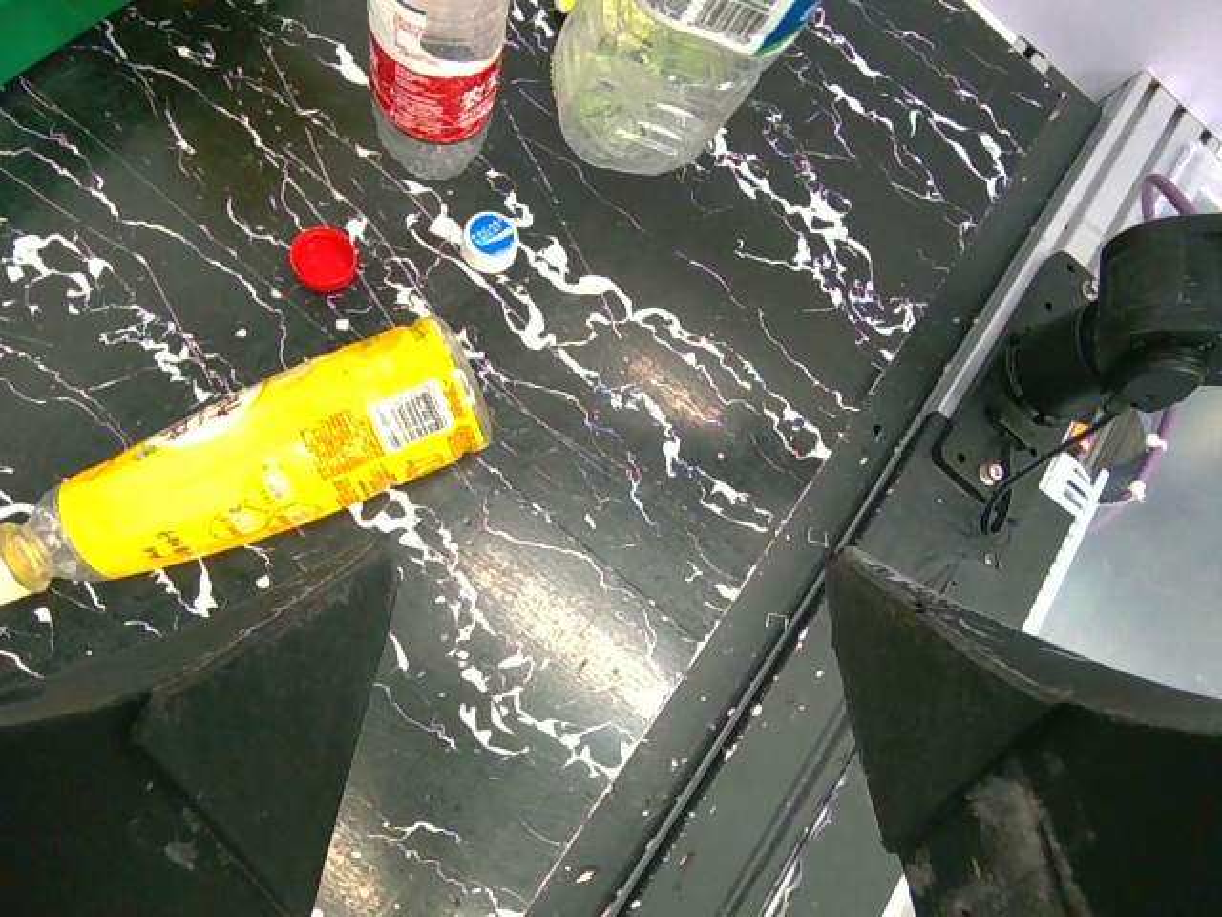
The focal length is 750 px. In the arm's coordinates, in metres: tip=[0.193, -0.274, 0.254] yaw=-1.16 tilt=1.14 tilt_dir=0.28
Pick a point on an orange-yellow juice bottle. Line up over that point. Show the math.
Orange-yellow juice bottle: pixel (379, 411)
Spot straight below the gripper: (482, 620)
Gap right in the image ≈ -0.055 m
Gap up in the image ≈ 0.083 m
Image right, in the arm's axes = (cos(yaw), sin(yaw)) = (cos(-1.16), sin(-1.16)) = (0.399, -0.917)
Image up, in the arm's axes = (-sin(yaw), cos(yaw)) = (0.917, 0.399)
Move = gap right × image right + gap up × image up = -0.055 × (0.399, -0.917) + 0.083 × (0.917, 0.399) = (0.054, 0.084) m
New position = tip + move = (0.193, -0.274) + (0.054, 0.084) = (0.247, -0.190) m
Length of the move = √(0.054² + 0.084²) = 0.100 m
Lined up before moving (within 0.02 m)? 0.100 ≥ 0.02, so no
